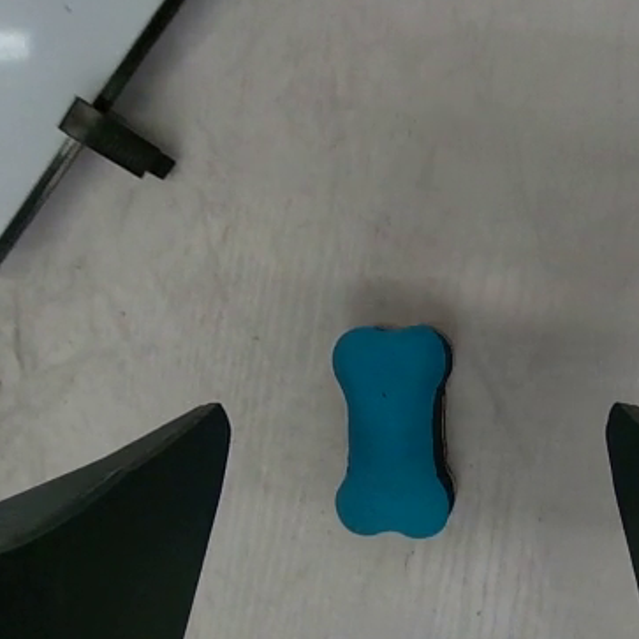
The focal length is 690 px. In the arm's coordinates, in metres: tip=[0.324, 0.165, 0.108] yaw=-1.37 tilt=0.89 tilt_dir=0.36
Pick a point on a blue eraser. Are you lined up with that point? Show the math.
Blue eraser: pixel (396, 490)
Spot straight below the gripper: (473, 388)
Error right in the image ~ -0.023 m
Error up in the image ~ -0.033 m
Image right, in the arm's axes = (cos(yaw), sin(yaw)) = (cos(-1.37), sin(-1.37)) = (0.199, -0.980)
Image up, in the arm's axes = (-sin(yaw), cos(yaw)) = (0.980, 0.199)
Move = error right * image right + error up * image up = -0.023 * (0.199, -0.980) + (-0.033) * (0.980, 0.199) = (-0.037, 0.016) m
Target = tip + move = (0.324, 0.165) + (-0.037, 0.016) = (0.287, 0.181) m
Length of the move = sqrt((-0.037)**2 + 0.016**2) = 0.040 m
Lined up (within 0.02 m)? 0.040 >= 0.02, so no
